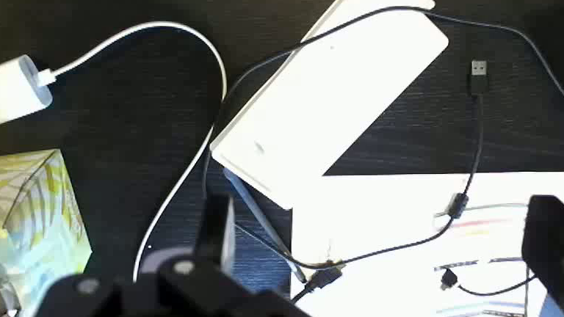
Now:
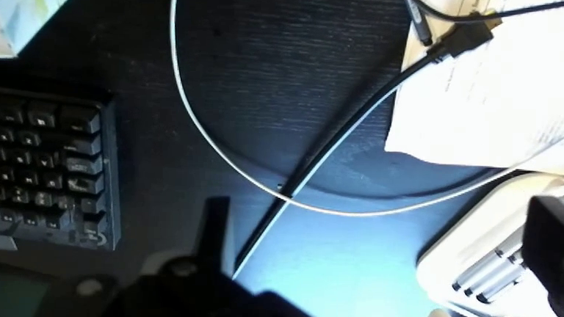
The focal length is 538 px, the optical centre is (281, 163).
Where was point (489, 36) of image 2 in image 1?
[340, 274]
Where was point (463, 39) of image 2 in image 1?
[324, 277]
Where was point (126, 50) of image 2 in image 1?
hidden
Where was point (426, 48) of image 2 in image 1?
[303, 284]
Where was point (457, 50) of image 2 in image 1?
[322, 284]
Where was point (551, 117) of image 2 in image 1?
[392, 314]
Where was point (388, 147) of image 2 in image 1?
out of view
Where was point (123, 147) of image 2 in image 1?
out of view
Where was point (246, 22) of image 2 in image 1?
hidden
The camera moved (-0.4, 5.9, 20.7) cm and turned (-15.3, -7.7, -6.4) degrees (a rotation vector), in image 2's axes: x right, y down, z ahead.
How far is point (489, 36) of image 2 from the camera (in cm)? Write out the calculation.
Same point in image 1: (340, 274)
Lens distortion: small
Without the rotation = (340, 274) rotated by (15.3, 7.7, 6.4) degrees = (408, 140)
Shift in y = 140 - 36 = 104 px
Pixels from centre = 140 - 163 = -23 px
Depth = (focal length * move down - pixels from centre * move ahead) / shift = (538 * 5.9 - (-23) * 20.7) / 104 = (3174.2 - (-476.1)) / 104 = 3650.3 / 104 = 35.1 cm
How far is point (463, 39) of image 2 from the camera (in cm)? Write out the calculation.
Same point in image 1: (324, 277)
Lens distortion: small
Without the rotation = (324, 277) rotated by (15.3, 7.7, 6.4) degrees = (392, 141)
Shift in y = 141 - 39 = 102 px
Pixels from centre = 141 - 163 = -22 px
Depth = (focal length * move down - pixels from centre * move ahead) / shift = (538 * 5.9 - (-22) * 20.7) / 102 = (3174.2 - (-455.4)) / 102 = 3629.6 / 102 = 35.6 cm
